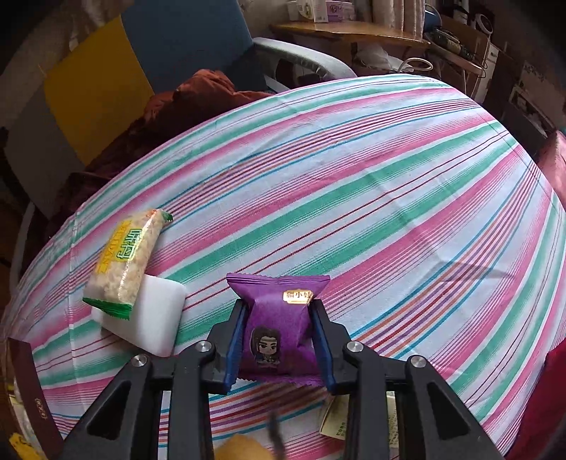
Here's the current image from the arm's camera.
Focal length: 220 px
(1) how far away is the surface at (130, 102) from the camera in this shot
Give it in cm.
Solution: 46.9
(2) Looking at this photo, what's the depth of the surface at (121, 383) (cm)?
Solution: 4.8
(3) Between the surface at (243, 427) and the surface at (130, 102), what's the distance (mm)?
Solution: 838
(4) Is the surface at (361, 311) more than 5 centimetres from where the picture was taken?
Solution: yes
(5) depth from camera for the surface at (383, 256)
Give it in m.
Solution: 0.143
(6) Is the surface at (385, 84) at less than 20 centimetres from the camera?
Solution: no
